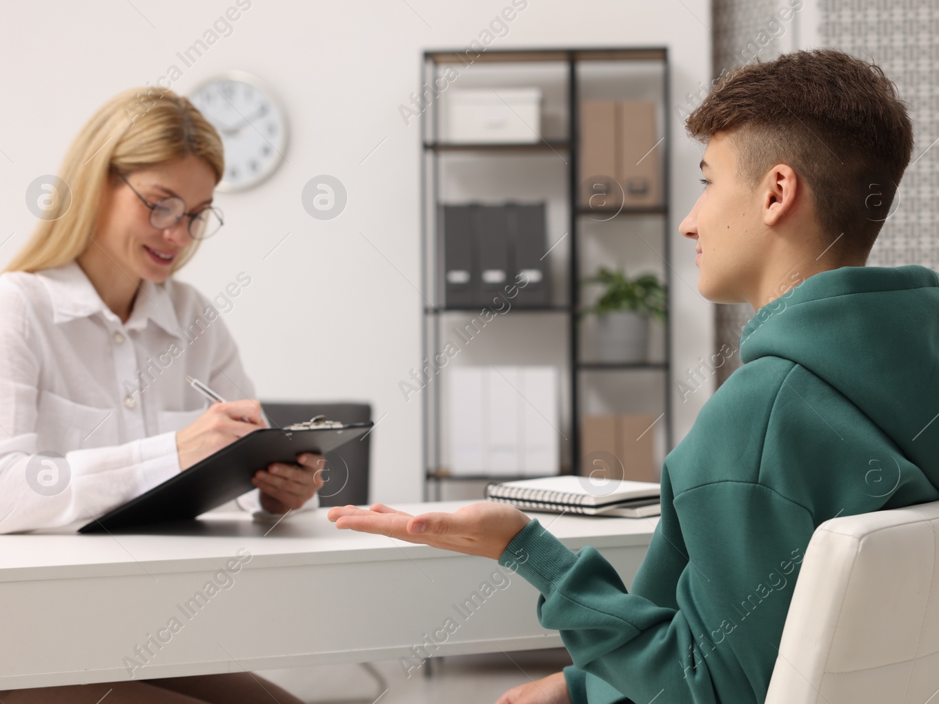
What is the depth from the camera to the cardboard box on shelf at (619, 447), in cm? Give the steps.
Edges: (581, 448), (654, 448)
Physical size across the line of sight ≈ 26.2 cm
Size in pixels = 654 − 581 = 73 px
Focal length ≈ 830 px
Depth = focal length × physical size ÷ size in pixels = 830 × 26.2 ÷ 73 = 297.9 cm
